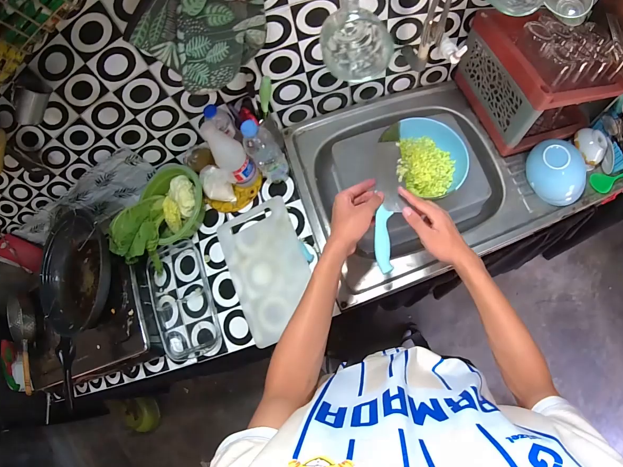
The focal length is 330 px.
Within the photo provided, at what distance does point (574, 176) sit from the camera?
2.051ft

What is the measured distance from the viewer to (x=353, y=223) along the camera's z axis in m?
0.532

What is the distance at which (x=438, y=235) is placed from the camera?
1.636 ft

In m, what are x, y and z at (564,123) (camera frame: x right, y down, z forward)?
(0.748, -0.357, 0.728)

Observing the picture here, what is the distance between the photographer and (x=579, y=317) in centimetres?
126.6

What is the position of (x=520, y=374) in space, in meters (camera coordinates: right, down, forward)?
(0.297, 0.212, 0.373)

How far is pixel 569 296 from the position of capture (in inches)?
51.43

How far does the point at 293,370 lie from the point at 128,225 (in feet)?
1.735

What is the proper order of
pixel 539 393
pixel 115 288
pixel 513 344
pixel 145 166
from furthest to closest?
pixel 145 166, pixel 115 288, pixel 513 344, pixel 539 393

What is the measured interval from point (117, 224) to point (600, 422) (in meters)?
2.390

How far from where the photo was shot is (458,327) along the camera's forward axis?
148.5 cm

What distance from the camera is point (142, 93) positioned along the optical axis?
59.7cm

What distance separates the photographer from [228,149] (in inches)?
27.52

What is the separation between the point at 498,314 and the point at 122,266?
2.805 feet

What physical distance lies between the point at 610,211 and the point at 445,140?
730 mm

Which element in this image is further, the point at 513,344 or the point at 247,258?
the point at 247,258

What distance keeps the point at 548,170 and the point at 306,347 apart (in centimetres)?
73.4

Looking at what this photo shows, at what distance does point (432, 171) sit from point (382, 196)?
0.585 ft

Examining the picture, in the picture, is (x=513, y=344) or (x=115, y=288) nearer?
(x=513, y=344)

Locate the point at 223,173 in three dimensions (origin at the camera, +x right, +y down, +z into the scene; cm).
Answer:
(-20.9, -13.9, 73.5)

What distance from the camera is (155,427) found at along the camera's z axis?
4.669 feet

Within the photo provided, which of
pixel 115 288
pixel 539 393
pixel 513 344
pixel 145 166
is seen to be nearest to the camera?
pixel 539 393
